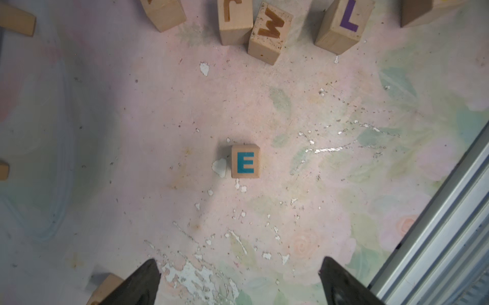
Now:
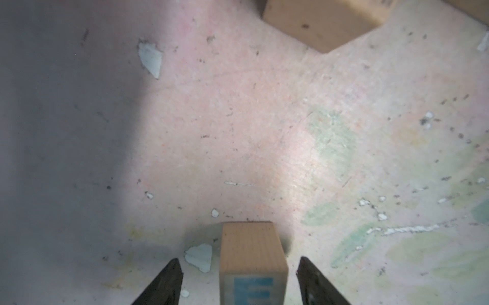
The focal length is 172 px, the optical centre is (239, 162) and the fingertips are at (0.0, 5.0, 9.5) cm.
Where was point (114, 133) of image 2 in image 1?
[186, 99]
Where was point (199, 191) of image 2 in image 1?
[221, 128]
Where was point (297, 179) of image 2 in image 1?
[267, 121]
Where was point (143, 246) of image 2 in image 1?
[191, 160]
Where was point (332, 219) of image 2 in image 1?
[286, 144]
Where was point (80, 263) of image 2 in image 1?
[158, 171]
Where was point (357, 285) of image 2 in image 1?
[306, 187]
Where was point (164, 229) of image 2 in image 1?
[203, 149]
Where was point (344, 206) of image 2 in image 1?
[291, 136]
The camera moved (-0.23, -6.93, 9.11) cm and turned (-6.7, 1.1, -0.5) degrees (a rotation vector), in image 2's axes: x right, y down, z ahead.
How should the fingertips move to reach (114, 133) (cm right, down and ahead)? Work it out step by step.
In image 1: (186, 99)
Lens distortion: small
Without the rotation = (186, 99) rotated by (6.7, -1.1, 0.5) degrees = (180, 74)
Disparity in x = 180 - 114 = 66 px
Pixels from centre = 180 - 239 = -59 px
Depth = (focal length · move right - pixels from centre · move ahead) / disparity = (172 · (-0.23) - (-59) · 9.11) / 66 = (-39.56 - (-537.49)) / 66 = 497.93 / 66 = 7.5 cm
Right of the camera = (x - centre x) · depth / focal length = (114 - 239) · 7.5 / 172 = -5.5 cm
Down from the camera = (y - centre y) · depth / focal length = (133 - 162) · 7.5 / 172 = -1.3 cm
Offset = (right, down, depth) - fingertips = (-5.5, -1.3, 7.5) - (0.0, 5.0, 9.5) = (-5.5, -6.3, -2.0) cm
Would the fingertips close on that exact spot? no
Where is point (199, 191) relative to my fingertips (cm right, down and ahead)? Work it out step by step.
In image 1: (221, 128)
Lens distortion: small
Without the rotation = (221, 128) rotated by (6.7, -1.1, 0.5) degrees = (217, 106)
Disparity in y = 106 - 191 = -85 px
Pixels from centre = 106 - 162 = -56 px
Depth = (focal length · move down - pixels from centre · move ahead) / disparity = (172 · (-6.93) - (-56) · 9.11) / (-85) = (-1191.96 - (-510.16)) / (-85) = -681.8 / (-85) = 8.0 cm
Right of the camera = (x - centre x) · depth / focal length = (199 - 239) · 8.0 / 172 = -1.9 cm
Down from the camera = (y - centre y) · depth / focal length = (191 - 162) · 8.0 / 172 = 1.3 cm
Offset = (right, down, depth) - fingertips = (-1.9, 1.3, 8.0) - (0.0, 5.0, 9.5) = (-1.9, -3.7, -1.5) cm
Would the fingertips close on that exact spot? no
